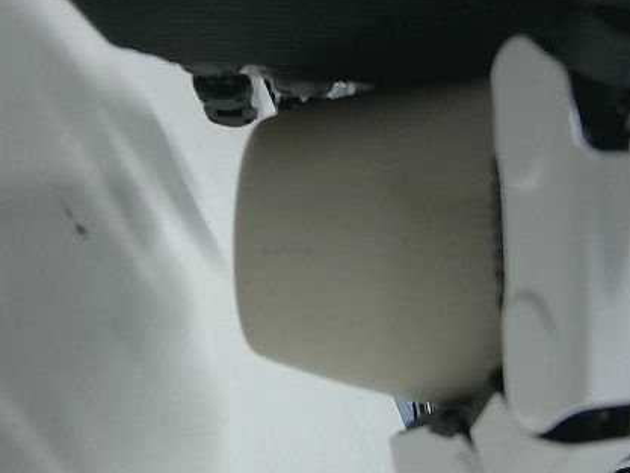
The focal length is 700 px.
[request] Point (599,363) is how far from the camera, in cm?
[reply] About 8.1 centimeters.
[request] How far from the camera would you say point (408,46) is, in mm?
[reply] About 97 millimeters.
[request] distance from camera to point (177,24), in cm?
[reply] About 9.3 centimeters.
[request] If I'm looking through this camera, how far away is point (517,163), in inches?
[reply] About 3.4 inches.
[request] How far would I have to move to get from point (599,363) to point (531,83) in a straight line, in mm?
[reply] About 34 millimeters.
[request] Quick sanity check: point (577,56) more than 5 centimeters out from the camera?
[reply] Yes.
